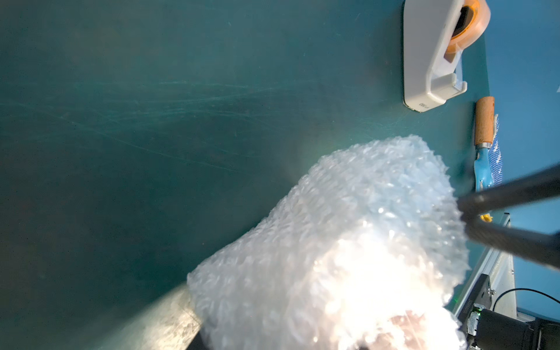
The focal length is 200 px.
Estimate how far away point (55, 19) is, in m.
0.084
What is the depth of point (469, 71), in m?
0.313
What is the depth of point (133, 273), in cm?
9.9
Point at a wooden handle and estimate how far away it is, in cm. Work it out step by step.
Location: (485, 105)
Edge pixels: (484, 142), (485, 97)
Size in the image = √((485 − 484)² + (142 − 97)²) = 45 px
Real size ≈ 7.1 cm
Distance from the camera = focal length × real size / size in the image = 200 × 7.1 / 45 = 31.6 cm
